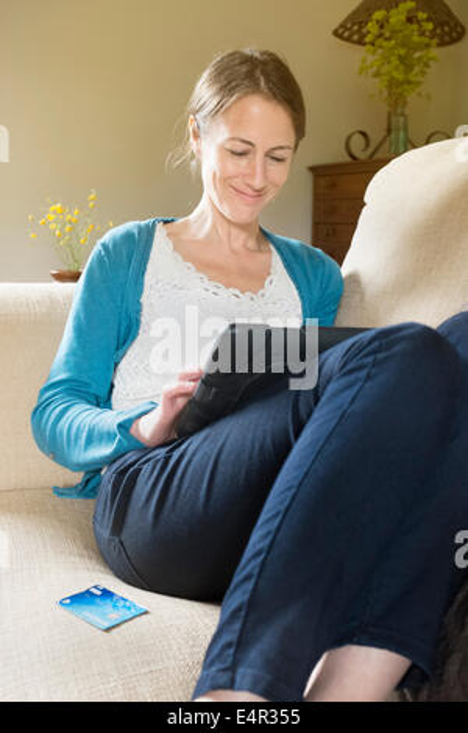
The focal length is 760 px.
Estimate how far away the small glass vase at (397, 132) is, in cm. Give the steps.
Edge pixels: (397, 107), (399, 155)
Physical size ~ 20.9 cm
Apparent size = sqrt((399 - 397)**2 + (155 - 107)**2) = 48 px
Distance from the camera = focal length * physical size / apparent size = 760 * 20.9 / 48 = 330.9 cm
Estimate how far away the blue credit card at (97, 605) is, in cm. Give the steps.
Edge pixels: (58, 601), (147, 611)
Physical size ~ 10.1 cm
Apparent size = sqrt((147 - 58)**2 + (611 - 601)**2) = 90 px
Distance from the camera = focal length * physical size / apparent size = 760 * 10.1 / 90 = 85.3 cm
